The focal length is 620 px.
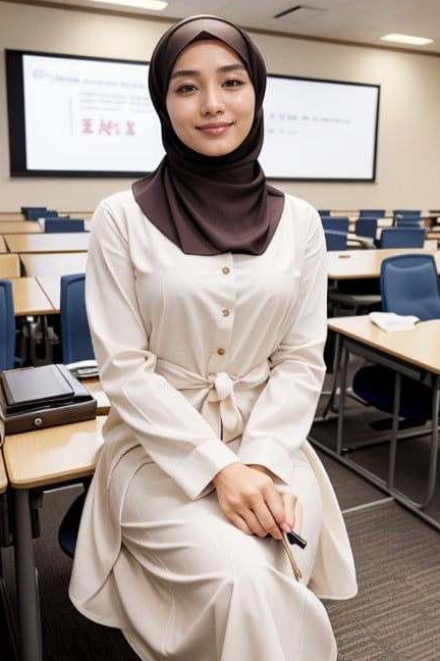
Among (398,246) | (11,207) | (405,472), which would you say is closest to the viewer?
(405,472)

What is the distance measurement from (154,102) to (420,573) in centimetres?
175

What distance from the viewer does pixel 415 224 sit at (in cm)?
824

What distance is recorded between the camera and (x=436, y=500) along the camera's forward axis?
261 centimetres

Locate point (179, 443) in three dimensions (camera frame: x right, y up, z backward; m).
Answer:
(-0.08, -0.23, -1.27)

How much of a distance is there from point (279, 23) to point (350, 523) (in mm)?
7902

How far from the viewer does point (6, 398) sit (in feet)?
4.98

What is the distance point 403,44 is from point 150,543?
1038 cm

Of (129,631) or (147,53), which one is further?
(147,53)

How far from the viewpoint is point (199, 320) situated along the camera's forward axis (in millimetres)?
1347

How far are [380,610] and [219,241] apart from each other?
134 centimetres

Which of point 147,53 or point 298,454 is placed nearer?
point 298,454

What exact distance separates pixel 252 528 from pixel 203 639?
0.21 metres

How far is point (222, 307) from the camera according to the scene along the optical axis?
135 centimetres

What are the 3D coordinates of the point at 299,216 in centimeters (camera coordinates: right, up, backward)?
(19, 27, -151)

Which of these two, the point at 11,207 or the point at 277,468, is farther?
the point at 11,207

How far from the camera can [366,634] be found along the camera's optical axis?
185cm

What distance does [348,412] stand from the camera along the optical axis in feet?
11.8

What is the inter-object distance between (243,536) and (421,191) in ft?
35.2

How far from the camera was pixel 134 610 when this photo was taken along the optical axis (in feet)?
4.08

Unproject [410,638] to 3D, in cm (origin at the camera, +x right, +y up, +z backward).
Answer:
(57, -91, -184)

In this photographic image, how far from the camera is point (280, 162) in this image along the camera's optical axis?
950 cm

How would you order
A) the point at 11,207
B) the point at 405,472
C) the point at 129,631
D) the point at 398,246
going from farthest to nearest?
the point at 11,207 → the point at 398,246 → the point at 405,472 → the point at 129,631
